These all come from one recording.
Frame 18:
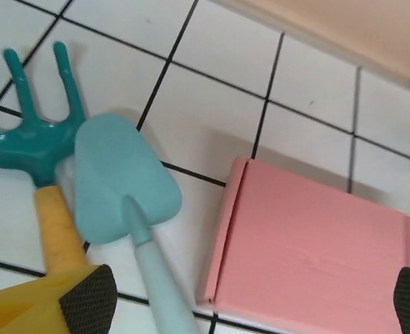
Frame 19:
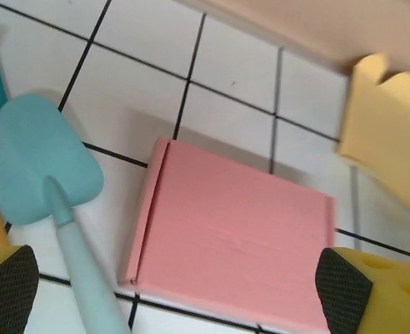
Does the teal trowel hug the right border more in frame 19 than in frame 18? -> No
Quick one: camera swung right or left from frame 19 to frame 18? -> Left
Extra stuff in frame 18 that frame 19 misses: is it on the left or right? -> Left
